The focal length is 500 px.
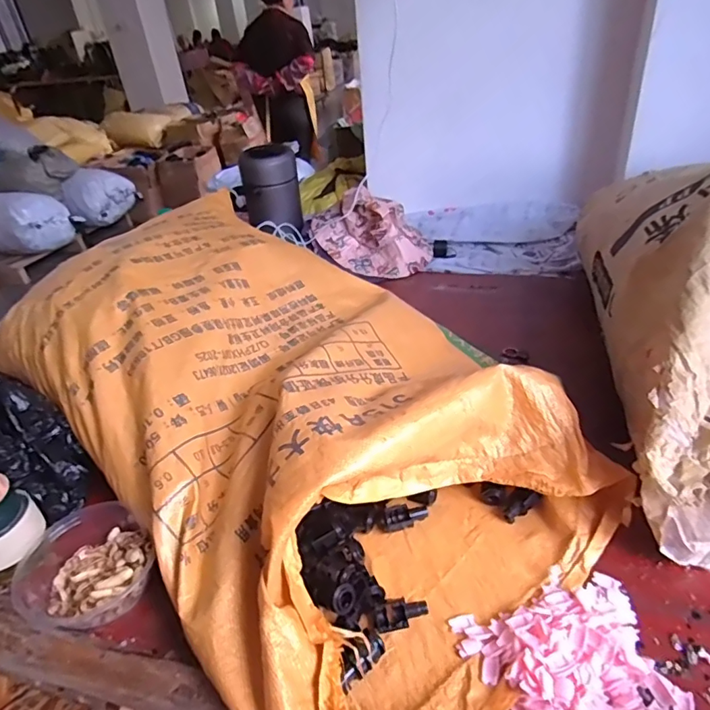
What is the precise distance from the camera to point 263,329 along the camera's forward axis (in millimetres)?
747

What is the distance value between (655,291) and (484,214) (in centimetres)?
66.7

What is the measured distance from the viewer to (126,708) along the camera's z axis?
1.411 feet

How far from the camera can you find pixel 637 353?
22.74 inches

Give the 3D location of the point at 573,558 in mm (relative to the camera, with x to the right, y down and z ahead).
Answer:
(224, 209, 508)

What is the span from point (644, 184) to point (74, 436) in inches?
36.31

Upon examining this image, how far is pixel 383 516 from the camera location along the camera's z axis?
56.4 centimetres

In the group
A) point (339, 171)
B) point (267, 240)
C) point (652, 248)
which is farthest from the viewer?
point (339, 171)

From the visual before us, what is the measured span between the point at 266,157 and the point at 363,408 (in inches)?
32.55

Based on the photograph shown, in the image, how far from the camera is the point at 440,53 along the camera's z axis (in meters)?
1.124

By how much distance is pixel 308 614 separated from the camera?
44.2cm

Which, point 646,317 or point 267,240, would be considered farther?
point 267,240

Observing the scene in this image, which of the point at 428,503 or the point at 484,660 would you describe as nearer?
the point at 484,660

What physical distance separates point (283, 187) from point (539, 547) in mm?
972

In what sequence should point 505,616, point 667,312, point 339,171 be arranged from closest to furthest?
1. point 505,616
2. point 667,312
3. point 339,171

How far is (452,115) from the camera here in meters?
1.193

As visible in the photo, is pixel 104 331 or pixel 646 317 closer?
pixel 646 317

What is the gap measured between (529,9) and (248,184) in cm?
70.6

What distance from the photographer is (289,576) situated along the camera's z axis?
0.457 m

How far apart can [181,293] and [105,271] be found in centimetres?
12.3

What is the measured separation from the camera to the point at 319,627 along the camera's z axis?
1.419ft

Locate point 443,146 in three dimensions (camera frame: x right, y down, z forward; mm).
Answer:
(219, -518, 1233)

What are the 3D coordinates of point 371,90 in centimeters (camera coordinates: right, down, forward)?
(4.0, -63.3, 118.6)
